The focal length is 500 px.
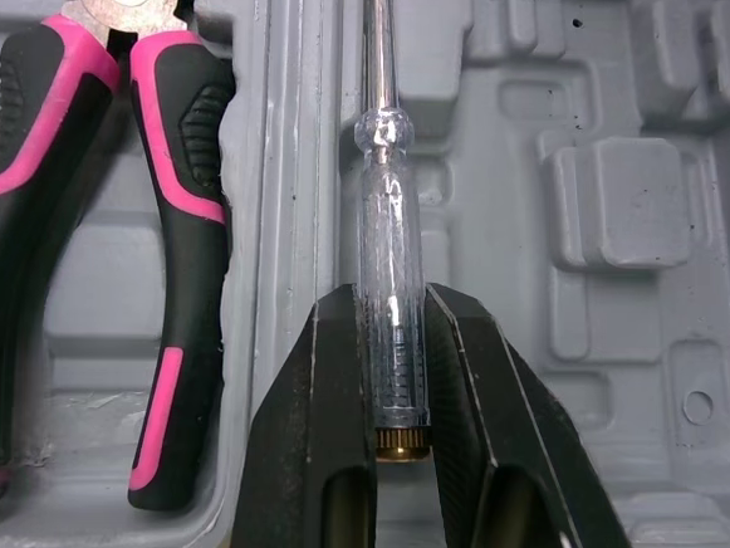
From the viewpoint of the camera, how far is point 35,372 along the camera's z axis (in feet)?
0.347

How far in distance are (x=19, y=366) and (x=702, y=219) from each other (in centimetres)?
16.4

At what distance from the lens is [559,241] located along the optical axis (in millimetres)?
118

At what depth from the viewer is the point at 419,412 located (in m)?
0.092

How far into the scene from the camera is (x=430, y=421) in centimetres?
9.1

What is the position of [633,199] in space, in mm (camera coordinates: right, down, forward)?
(62, -17, 113)

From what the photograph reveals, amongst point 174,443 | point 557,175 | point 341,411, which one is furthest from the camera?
point 557,175

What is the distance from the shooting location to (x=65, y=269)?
0.353 ft

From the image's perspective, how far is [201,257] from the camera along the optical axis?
95 millimetres

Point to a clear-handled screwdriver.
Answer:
(388,279)

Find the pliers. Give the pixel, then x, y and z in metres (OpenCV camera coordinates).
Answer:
(151,152), at (-0.043, -0.024, 0.098)

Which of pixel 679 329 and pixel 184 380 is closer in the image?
pixel 184 380

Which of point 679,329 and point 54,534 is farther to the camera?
point 679,329

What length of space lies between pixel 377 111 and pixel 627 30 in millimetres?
80

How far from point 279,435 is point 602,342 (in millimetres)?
89

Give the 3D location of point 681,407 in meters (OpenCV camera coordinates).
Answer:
(0.076, 0.032, 0.118)

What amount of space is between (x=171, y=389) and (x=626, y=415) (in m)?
0.102

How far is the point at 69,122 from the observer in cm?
10.0

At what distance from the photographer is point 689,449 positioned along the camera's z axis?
0.117m
